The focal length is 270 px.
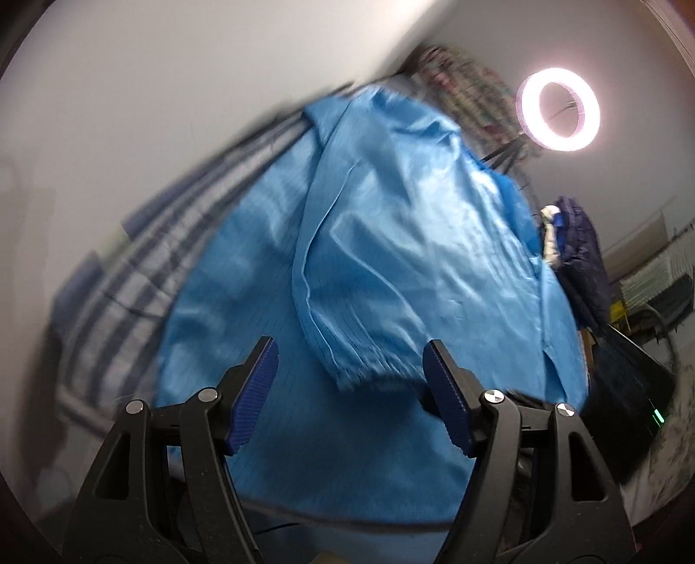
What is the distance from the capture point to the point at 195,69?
0.411ft

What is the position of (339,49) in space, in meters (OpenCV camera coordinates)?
(-0.013, -0.359, 0.312)

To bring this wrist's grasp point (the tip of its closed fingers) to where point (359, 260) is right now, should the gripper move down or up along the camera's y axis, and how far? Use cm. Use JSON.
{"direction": "up", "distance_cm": 4.8}

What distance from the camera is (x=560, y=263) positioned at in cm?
48.2

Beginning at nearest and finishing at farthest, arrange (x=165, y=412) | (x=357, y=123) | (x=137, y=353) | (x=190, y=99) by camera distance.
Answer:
(x=165, y=412)
(x=137, y=353)
(x=190, y=99)
(x=357, y=123)

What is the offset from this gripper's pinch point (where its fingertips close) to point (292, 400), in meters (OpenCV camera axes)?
(-0.036, 0.047, 0.031)

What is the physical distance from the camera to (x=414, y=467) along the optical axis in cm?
17.4

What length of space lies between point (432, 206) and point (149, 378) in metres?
0.38

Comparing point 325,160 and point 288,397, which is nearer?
point 288,397

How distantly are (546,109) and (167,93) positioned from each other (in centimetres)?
90.4

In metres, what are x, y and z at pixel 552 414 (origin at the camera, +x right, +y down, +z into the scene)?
(0.070, 0.047, 0.063)

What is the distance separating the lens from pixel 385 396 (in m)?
0.20

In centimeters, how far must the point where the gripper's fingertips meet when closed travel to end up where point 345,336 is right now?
6.3

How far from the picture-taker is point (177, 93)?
5.07 inches

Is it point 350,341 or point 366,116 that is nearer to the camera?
point 350,341

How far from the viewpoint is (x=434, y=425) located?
20.1 centimetres

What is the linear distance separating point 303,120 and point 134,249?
0.870 feet

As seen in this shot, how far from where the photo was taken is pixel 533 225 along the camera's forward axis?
0.54m

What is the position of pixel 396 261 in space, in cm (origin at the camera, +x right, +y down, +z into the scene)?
(4.8, -1.5, 26.5)

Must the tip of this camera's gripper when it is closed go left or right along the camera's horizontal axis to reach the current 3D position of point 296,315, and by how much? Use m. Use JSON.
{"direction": "left", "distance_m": 0.037}

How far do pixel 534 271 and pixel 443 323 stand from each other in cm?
40.3

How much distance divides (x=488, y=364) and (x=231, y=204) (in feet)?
1.05

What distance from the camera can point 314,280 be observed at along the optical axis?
20.9 cm

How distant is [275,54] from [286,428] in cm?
33.0

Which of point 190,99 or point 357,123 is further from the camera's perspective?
point 357,123

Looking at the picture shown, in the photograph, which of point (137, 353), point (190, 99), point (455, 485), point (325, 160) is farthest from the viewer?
point (325, 160)

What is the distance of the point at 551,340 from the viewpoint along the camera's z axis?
14.72 inches
